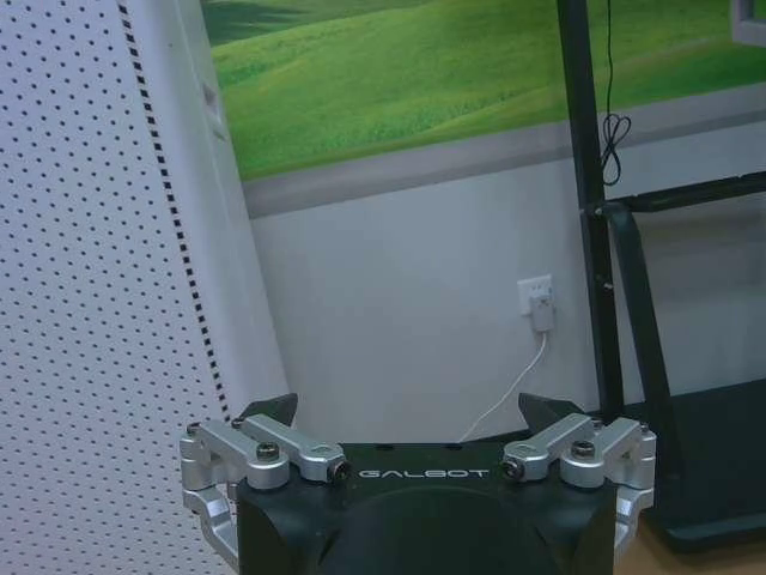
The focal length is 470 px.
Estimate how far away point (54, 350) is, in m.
0.524
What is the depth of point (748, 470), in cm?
84.1
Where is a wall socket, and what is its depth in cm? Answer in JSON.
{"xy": [535, 286], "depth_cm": 110.5}
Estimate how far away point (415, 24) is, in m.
0.995
